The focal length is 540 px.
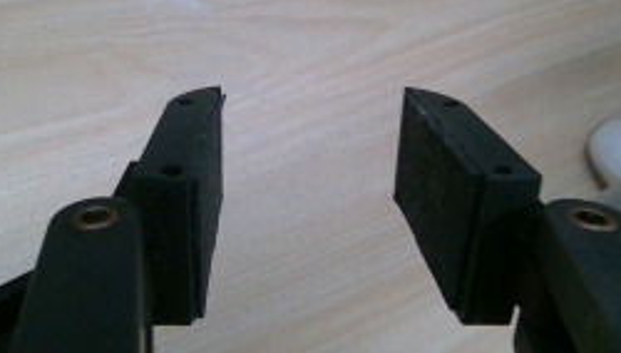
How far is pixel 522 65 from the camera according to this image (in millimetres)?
263

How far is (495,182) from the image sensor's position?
3.21 inches

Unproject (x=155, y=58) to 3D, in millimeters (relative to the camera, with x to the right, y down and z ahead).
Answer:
(-62, -47, 209)

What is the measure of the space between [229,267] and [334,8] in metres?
0.133

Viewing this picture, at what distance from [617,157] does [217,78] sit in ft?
0.538

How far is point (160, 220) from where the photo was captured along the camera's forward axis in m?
0.080

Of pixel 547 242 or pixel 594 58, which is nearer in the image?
pixel 547 242

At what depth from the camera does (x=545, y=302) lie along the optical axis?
0.078 metres

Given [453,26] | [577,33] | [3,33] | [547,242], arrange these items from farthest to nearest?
[577,33] > [453,26] > [3,33] > [547,242]

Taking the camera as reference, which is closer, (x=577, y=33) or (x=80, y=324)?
(x=80, y=324)

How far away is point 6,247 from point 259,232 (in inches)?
3.17

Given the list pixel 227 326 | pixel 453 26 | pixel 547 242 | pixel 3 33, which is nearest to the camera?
pixel 547 242

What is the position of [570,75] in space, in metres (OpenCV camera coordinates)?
(0.127, -0.050, 0.269)

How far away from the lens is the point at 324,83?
22.5cm

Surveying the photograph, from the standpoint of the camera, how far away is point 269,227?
19.0cm

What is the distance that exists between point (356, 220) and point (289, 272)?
0.108 feet

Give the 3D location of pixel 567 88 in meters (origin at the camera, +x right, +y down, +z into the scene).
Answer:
(0.123, -0.043, 0.264)

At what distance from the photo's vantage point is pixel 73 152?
18.2cm

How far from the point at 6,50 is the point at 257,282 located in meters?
0.127

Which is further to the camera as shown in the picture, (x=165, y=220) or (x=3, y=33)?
(x=3, y=33)

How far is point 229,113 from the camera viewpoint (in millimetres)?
206

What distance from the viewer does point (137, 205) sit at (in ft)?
0.258

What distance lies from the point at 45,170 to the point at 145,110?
0.041m
